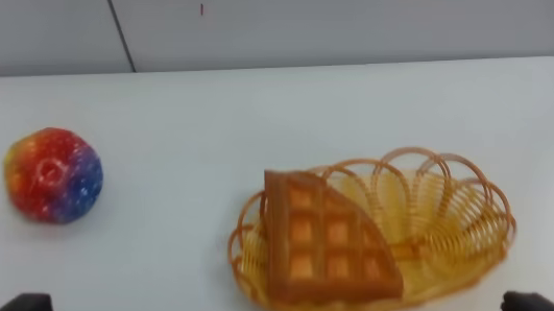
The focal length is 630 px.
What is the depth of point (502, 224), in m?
0.401
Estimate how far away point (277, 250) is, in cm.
37.5
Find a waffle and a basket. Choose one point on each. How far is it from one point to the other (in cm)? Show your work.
Waffle: at (323, 240), depth ≈ 37.8 cm
Basket: at (442, 213), depth ≈ 43.6 cm
Gap across the image ≈ 8.7 cm
Depth gap = 43.6 − 37.8 = 5.8 cm
Total distance = √(gap across the image² + depth gap²) = √(8.7² + 5.8²) = 10.5 cm
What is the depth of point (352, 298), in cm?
37.7
